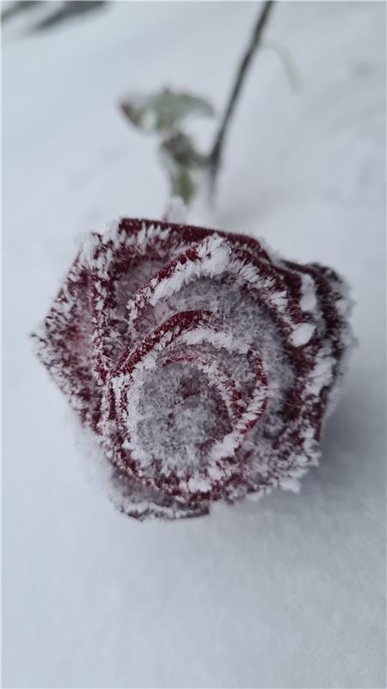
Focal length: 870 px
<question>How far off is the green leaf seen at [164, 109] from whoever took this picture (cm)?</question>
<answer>About 31.4 cm from the camera.</answer>
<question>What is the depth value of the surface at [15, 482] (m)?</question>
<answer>I'd say 0.272 m.</answer>
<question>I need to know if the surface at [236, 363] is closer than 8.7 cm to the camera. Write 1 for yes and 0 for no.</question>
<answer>0</answer>
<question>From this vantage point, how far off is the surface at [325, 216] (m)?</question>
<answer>0.298 m from the camera.</answer>
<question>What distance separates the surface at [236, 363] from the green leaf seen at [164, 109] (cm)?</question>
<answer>~13.7 cm</answer>
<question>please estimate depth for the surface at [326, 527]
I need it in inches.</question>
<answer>Maybe 9.0 in.</answer>
